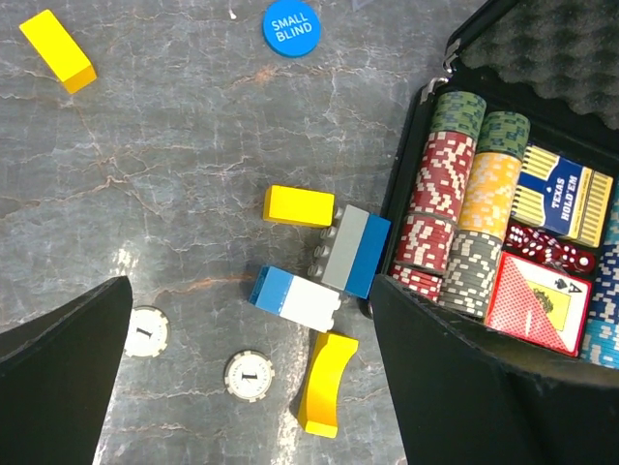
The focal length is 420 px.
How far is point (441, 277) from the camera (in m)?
0.330
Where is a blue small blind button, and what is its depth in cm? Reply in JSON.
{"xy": [290, 18], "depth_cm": 35.3}
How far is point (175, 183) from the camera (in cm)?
33.1
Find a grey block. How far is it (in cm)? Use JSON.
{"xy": [330, 268], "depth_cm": 31.5}
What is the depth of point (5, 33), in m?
0.317
